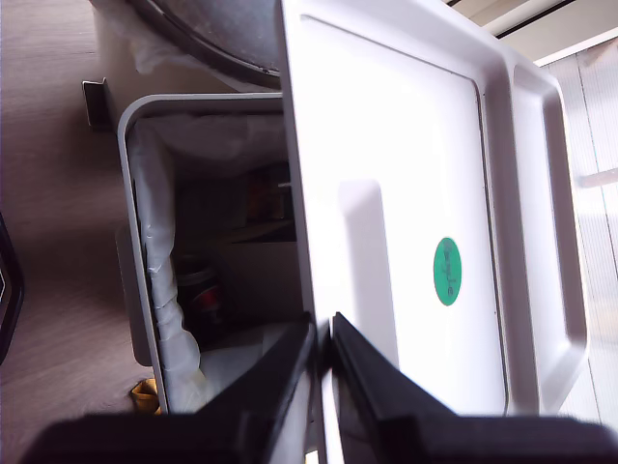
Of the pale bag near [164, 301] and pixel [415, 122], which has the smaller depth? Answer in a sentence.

Of the two, the pale bag near [164, 301] and pixel [415, 122], the one nearest the camera is pixel [415, 122].

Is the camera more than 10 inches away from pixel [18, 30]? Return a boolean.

true

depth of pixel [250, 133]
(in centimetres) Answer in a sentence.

The depth of pixel [250, 133] is 36.3 centimetres.

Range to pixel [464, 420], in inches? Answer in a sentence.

The depth of pixel [464, 420] is 2.2 inches.

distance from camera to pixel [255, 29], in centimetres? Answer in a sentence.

Pixel [255, 29] has a depth from the camera of 32.1 centimetres.

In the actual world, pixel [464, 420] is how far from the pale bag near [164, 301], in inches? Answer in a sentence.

Pixel [464, 420] and the pale bag near [164, 301] are 9.7 inches apart.

